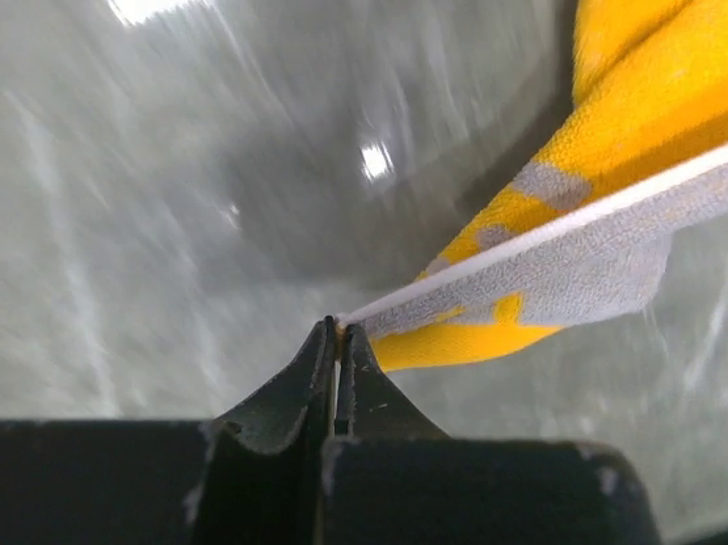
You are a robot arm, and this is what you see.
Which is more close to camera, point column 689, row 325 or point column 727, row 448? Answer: Point column 689, row 325
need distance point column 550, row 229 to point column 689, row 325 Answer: 107 mm
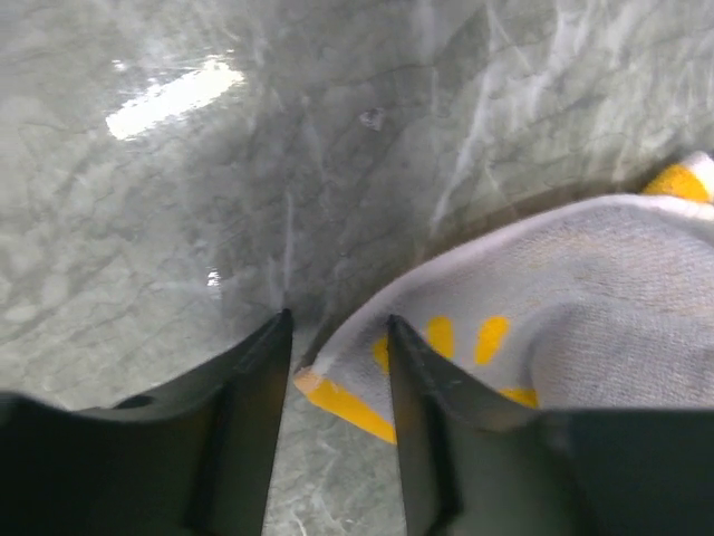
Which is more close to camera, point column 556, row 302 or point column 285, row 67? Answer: Point column 285, row 67
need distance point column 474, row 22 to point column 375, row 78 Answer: 31 mm
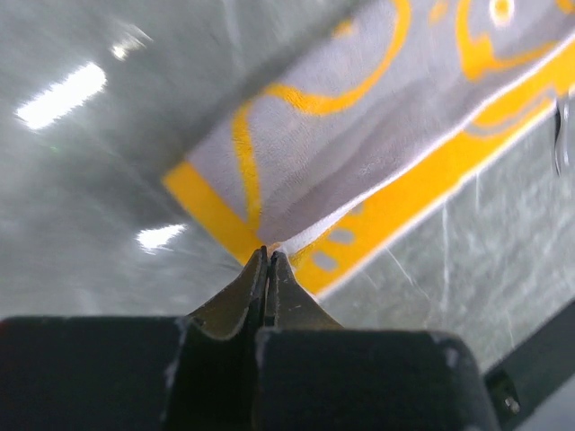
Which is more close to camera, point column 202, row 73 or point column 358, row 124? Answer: Point column 202, row 73
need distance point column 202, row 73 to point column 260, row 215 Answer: 79 mm
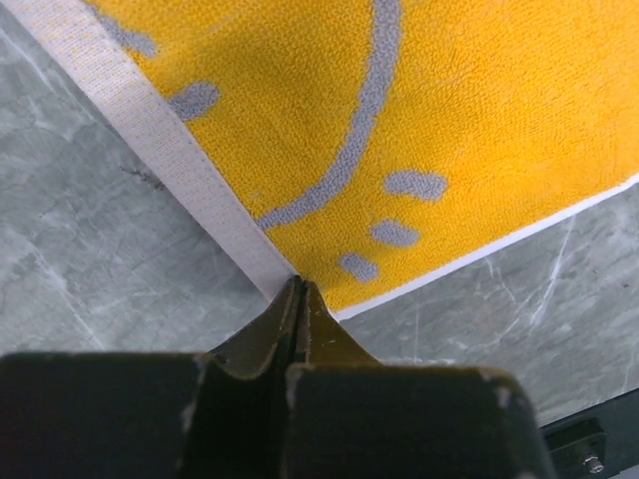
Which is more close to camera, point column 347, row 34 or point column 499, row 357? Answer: Point column 347, row 34
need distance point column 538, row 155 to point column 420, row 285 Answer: 65 mm
